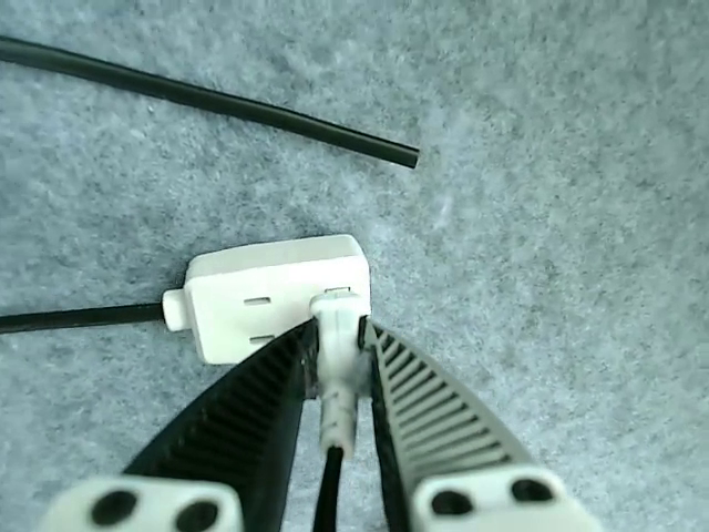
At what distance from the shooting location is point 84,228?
133mm

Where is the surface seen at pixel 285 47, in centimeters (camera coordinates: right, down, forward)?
(-1.7, -5.5, 12.5)

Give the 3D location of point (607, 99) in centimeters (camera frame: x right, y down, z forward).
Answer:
(7.6, -5.0, 15.1)

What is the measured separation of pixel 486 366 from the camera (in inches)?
7.28

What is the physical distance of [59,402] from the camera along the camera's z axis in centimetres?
15.3

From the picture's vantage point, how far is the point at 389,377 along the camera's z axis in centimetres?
10.5

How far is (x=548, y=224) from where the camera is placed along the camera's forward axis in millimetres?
165

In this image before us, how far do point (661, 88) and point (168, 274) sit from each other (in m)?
0.16

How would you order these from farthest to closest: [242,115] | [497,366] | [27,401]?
[497,366]
[27,401]
[242,115]

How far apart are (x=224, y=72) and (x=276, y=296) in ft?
0.19

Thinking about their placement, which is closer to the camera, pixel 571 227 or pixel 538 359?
pixel 571 227

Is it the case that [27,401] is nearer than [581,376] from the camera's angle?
Yes

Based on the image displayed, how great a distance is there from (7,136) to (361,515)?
17.9 cm

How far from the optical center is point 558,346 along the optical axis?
0.19 metres

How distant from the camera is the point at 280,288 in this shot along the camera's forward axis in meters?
0.13

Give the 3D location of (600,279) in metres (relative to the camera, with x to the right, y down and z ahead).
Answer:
(0.088, 0.005, 0.180)

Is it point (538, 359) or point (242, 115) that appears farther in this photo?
point (538, 359)

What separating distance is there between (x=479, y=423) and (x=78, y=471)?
0.14 meters

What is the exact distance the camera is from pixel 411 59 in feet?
0.44

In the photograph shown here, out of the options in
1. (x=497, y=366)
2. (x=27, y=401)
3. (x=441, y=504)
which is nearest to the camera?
(x=441, y=504)

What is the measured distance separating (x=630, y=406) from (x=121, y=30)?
227 mm

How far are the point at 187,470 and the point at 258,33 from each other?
9.9cm

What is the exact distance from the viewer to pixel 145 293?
0.474ft
